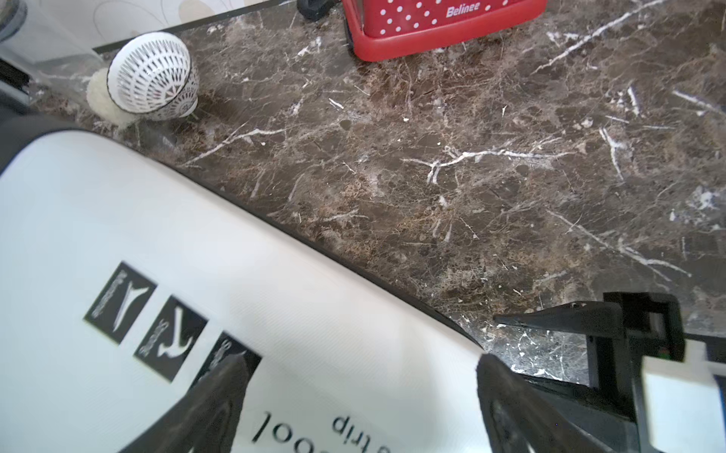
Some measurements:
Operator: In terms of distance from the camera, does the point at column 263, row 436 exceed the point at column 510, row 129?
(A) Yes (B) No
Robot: (B) No
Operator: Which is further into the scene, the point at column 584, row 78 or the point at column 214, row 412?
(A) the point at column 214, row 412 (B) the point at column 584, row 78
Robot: (B) the point at column 584, row 78
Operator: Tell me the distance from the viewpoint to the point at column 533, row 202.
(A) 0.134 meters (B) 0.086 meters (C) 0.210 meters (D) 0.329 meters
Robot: (D) 0.329 meters
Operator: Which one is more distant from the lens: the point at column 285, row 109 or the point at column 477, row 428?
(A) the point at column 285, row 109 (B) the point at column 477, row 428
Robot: (A) the point at column 285, row 109
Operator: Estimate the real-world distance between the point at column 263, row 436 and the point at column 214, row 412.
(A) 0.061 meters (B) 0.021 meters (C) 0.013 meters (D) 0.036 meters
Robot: (D) 0.036 meters
